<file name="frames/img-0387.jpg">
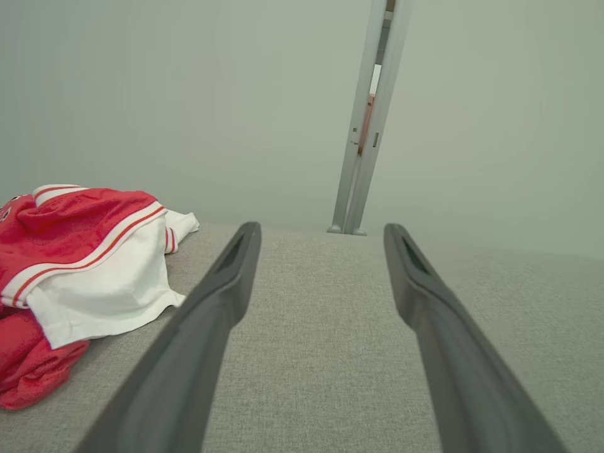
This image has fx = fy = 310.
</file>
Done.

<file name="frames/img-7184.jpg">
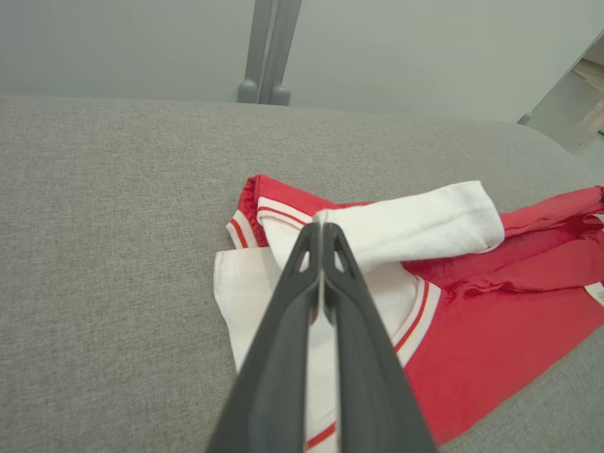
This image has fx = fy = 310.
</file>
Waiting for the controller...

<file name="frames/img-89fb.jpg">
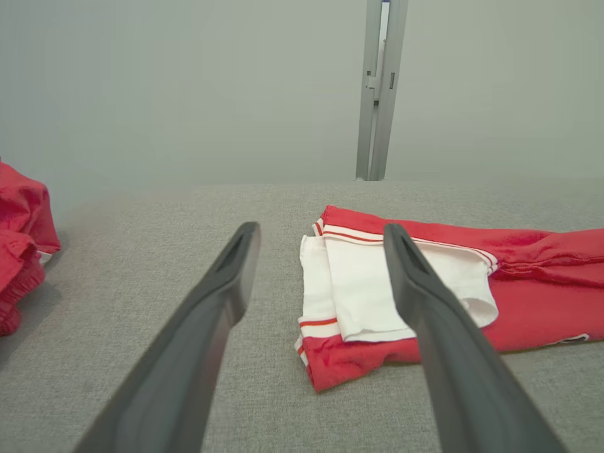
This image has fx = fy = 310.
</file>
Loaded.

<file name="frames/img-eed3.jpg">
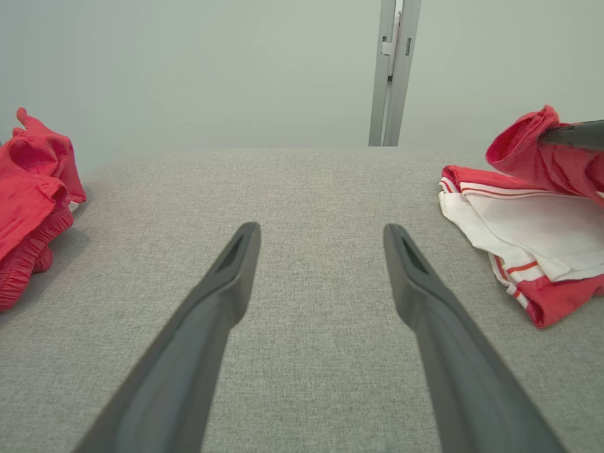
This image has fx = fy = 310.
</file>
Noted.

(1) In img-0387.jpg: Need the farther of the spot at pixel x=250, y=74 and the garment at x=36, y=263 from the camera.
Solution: That would be the spot at pixel x=250, y=74.
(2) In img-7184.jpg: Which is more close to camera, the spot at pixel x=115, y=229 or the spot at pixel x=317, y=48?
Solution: The spot at pixel x=115, y=229 is closer.
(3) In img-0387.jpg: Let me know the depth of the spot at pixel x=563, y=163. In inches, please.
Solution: The spot at pixel x=563, y=163 sits about 31.3 inches away.
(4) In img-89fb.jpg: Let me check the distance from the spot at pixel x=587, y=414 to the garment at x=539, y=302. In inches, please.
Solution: Looks like 3.5 inches.
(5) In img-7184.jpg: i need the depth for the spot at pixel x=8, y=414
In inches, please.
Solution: Depth: 5.3 inches.
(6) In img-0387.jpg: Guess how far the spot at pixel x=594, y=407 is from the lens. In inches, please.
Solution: It's about 10.3 inches away.
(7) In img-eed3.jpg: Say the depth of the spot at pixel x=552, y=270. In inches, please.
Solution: About 8.8 inches.
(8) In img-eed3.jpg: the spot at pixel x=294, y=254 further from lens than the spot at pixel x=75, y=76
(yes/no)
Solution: no
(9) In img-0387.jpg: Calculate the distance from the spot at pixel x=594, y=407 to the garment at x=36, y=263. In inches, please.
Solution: Close to 19.6 inches.
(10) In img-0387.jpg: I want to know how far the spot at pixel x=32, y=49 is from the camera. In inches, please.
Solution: Somewhere near 24.6 inches.
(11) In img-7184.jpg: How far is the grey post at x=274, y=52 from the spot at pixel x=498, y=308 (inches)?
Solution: About 22.6 inches apart.
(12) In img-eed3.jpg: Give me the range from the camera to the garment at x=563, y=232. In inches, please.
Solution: About 10.4 inches from the camera.
